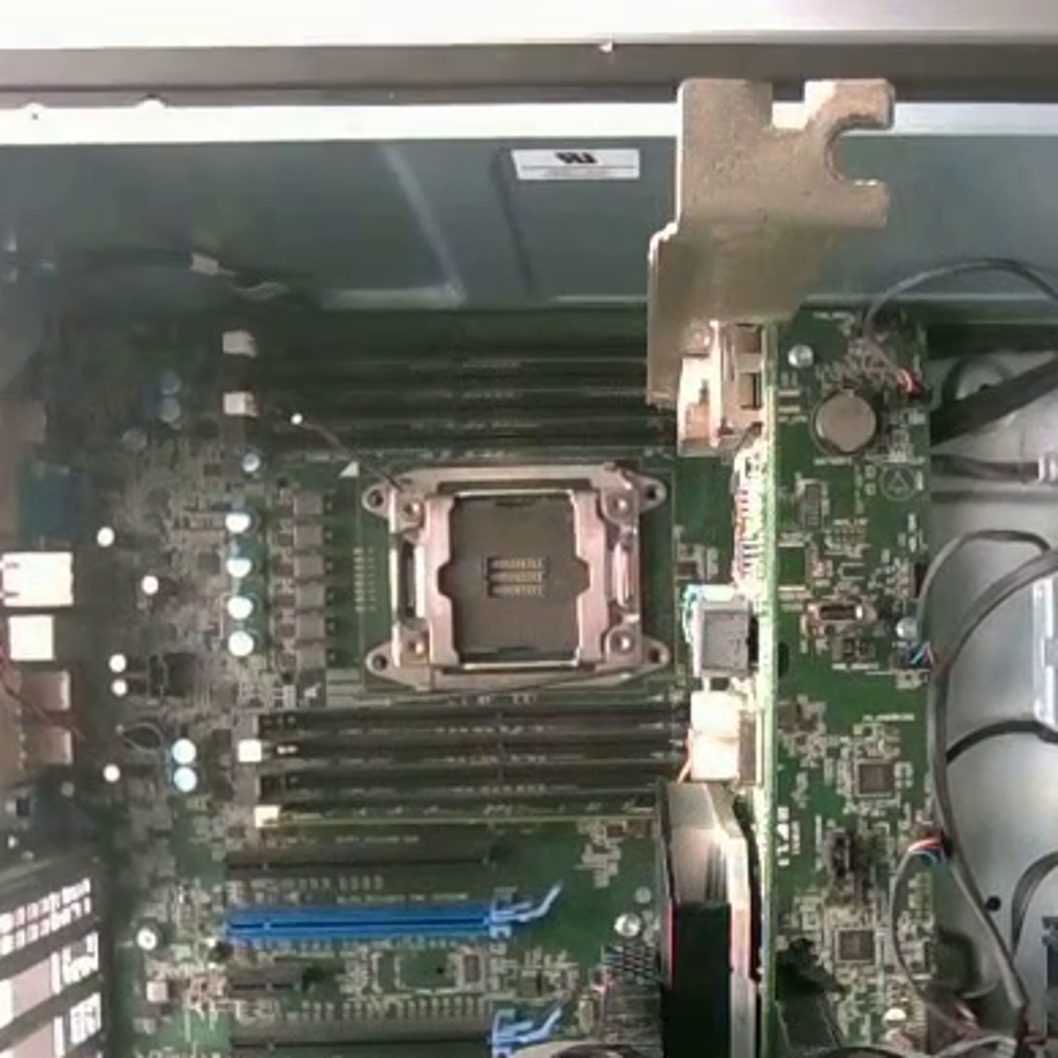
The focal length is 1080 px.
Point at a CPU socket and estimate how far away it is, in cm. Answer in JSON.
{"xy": [515, 558], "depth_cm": 36.5}
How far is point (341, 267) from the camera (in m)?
0.331
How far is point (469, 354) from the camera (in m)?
0.364
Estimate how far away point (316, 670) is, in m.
0.365
